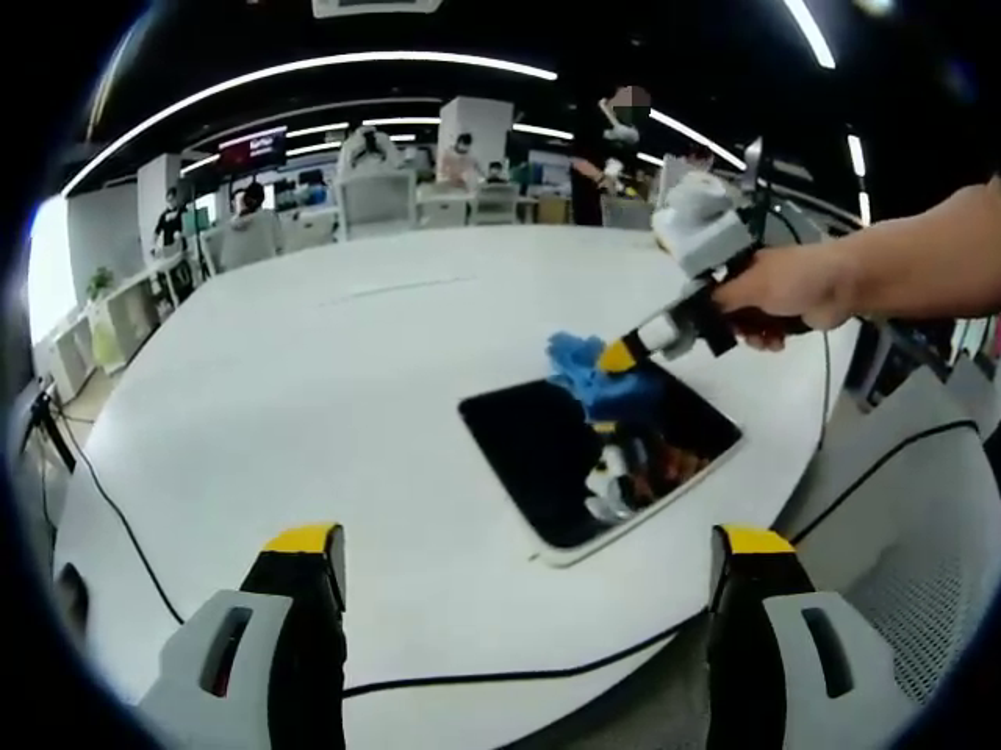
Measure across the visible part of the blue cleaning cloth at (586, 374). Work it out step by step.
Actual size: about 12.5 cm
Endpoints: (547, 347), (653, 420)
Apparent size = sqrt((653 - 547)^2 + (420 - 347)^2) = 129 px
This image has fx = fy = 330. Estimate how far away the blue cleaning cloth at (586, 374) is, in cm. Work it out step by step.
Distance from the camera = focal length * actual size / apparent size = 330 * 12.5 / 129 = 32.0 cm
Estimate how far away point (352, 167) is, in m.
1.78
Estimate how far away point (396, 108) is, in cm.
418.0
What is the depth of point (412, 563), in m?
0.16
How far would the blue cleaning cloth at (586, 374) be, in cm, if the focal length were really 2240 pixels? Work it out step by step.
Distance from the camera = focal length * actual size / apparent size = 2240 * 12.5 / 129 = 217.1 cm
